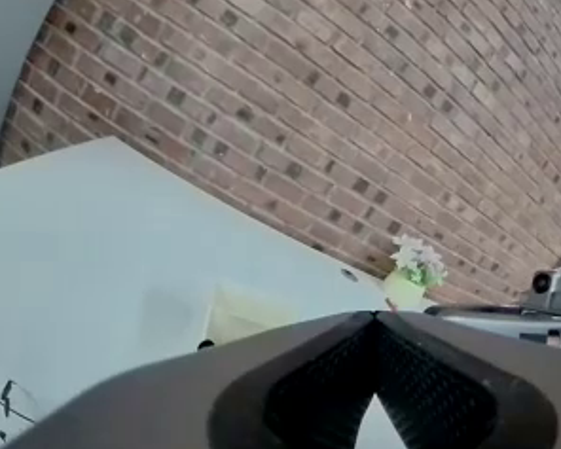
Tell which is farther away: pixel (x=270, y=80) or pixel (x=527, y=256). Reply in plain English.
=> Pixel (x=527, y=256) lies farther out.
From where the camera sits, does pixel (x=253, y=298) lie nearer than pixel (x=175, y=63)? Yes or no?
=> yes
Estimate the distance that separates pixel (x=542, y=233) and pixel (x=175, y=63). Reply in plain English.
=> Roughly 1.472 m in a straight line.
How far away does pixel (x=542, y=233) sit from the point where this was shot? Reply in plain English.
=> The depth is 0.893 m.
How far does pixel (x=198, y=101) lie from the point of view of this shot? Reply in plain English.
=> 0.697 m or so.
